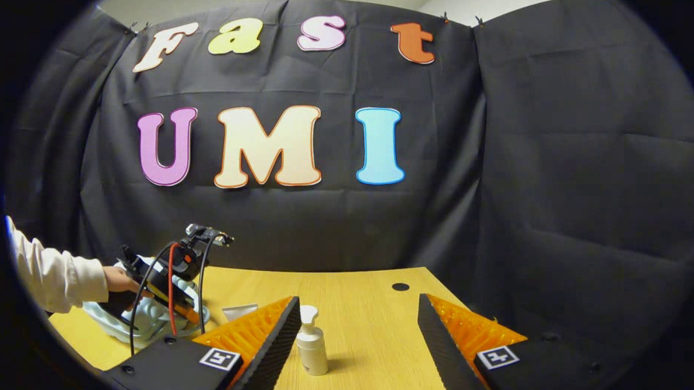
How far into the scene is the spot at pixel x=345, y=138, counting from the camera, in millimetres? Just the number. 803
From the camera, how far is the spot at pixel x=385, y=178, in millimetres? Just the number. 819
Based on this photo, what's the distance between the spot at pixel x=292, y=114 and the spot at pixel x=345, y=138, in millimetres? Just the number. 210
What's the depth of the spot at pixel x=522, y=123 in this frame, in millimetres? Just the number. 699
